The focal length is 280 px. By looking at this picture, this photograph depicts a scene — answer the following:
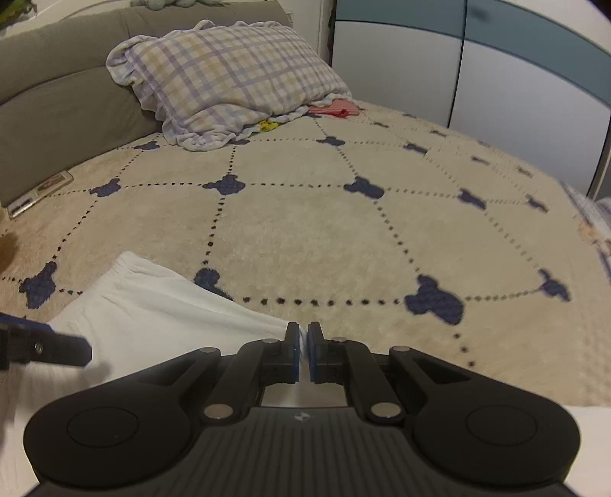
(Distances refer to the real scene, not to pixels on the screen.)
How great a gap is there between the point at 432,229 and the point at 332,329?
209mm

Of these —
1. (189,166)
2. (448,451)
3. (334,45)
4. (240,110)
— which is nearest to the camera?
(448,451)

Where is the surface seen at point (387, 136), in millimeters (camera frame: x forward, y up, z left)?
(640, 308, -217)

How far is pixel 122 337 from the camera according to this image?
0.580 ft

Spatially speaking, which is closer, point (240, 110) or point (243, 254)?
point (243, 254)

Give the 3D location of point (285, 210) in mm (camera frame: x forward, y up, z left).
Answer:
(337, 59, 18)

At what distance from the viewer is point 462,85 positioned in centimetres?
104.8

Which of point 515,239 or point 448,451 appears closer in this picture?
point 448,451

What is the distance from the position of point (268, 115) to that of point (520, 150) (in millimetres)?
1237

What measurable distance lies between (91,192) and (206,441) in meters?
0.478

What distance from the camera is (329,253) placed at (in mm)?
278

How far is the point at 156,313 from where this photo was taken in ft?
0.623

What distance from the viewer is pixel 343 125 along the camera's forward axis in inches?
26.95

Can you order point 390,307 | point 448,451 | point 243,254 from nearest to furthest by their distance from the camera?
point 448,451 < point 390,307 < point 243,254

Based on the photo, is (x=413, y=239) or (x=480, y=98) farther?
(x=480, y=98)

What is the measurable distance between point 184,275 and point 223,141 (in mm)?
385

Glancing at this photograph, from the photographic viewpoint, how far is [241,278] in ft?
0.799

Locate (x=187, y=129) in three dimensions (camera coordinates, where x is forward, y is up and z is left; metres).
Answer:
(0.549, 0.289, 0.252)

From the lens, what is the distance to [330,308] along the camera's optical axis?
0.224 meters

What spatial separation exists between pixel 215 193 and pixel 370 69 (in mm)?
1435

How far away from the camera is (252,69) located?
0.585 metres

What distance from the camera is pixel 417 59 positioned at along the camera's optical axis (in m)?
1.114

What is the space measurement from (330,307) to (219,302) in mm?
87
